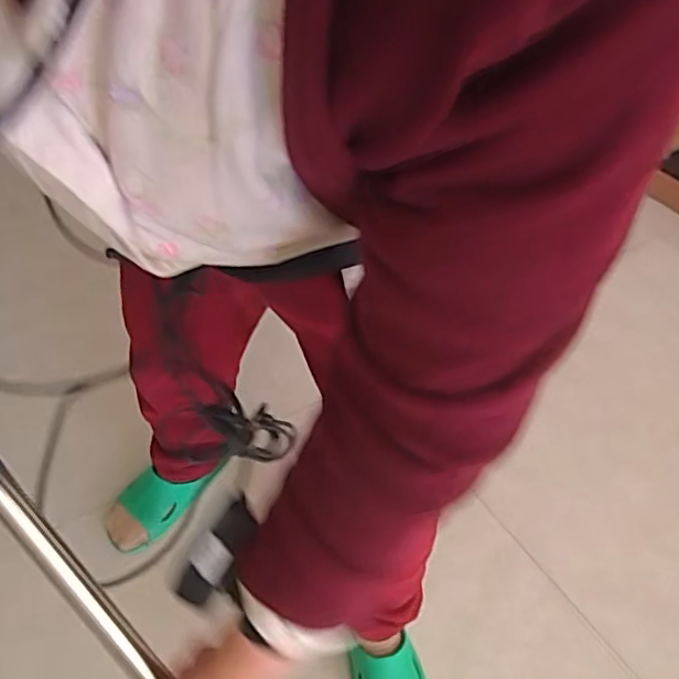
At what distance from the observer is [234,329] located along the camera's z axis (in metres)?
0.72

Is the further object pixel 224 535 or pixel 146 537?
pixel 146 537

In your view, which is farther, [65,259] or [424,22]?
[65,259]

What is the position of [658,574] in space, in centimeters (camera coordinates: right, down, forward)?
(55.0, 40.6, 109.4)

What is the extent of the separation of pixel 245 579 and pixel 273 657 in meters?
0.05

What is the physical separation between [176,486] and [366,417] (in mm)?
809

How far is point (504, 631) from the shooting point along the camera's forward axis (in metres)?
0.97

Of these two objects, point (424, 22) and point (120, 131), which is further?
point (120, 131)

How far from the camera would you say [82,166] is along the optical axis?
265mm

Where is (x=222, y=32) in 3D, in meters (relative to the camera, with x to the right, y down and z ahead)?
(-0.035, -0.091, 0.189)

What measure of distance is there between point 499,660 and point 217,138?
0.94 m

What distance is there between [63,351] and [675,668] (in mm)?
1321

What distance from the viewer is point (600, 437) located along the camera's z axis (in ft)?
4.17

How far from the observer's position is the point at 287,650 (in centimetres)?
37.1

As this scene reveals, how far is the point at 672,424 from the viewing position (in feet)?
4.47

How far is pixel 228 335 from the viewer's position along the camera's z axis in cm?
73.1

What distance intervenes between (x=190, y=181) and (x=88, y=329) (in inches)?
53.20

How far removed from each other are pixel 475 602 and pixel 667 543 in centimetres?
39.7

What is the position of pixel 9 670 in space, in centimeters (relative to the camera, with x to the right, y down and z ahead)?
(-45.9, 46.1, 88.3)

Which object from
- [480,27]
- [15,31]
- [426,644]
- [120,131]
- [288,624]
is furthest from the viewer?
[426,644]

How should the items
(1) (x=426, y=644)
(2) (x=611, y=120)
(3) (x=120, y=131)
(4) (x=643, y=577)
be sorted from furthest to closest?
(4) (x=643, y=577) → (1) (x=426, y=644) → (3) (x=120, y=131) → (2) (x=611, y=120)

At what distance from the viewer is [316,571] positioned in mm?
346

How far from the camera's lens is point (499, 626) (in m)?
0.97
